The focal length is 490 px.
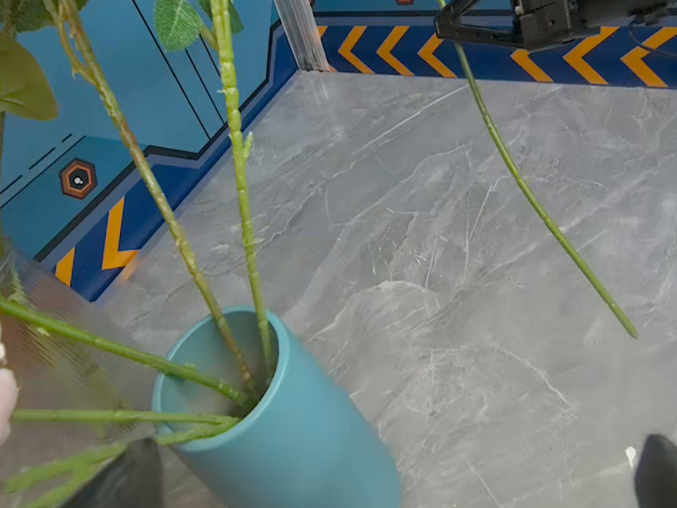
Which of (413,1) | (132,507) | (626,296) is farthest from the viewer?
(413,1)

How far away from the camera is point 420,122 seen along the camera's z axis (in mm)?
688

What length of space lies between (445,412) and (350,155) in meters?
0.369

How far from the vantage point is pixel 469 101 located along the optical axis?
0.684m

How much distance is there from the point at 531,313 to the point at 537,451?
11.8cm

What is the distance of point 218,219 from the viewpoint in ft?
2.238

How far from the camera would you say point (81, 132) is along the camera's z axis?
0.622 meters

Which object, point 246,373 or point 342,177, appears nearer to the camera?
point 246,373

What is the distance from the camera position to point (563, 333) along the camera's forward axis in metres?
0.441

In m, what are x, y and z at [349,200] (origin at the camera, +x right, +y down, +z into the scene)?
(0.018, -0.067, 0.631)

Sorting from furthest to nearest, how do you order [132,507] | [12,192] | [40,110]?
[12,192] → [40,110] → [132,507]

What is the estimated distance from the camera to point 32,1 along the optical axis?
12.69 inches

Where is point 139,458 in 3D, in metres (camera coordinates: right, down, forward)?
(-0.033, 0.032, 0.093)

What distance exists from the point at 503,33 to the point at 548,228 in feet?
0.894

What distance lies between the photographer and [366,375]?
480 millimetres

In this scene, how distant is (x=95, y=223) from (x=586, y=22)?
0.609 meters

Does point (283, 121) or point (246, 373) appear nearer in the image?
point (246, 373)

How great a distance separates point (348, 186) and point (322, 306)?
0.174 meters

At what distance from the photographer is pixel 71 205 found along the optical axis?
0.633 meters

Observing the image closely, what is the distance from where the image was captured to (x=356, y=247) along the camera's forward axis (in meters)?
0.580

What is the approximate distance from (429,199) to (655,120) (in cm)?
30.8

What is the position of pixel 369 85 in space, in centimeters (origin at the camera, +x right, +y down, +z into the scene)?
(5.5, -26.6, 78.9)

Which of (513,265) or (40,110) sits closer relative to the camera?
(40,110)
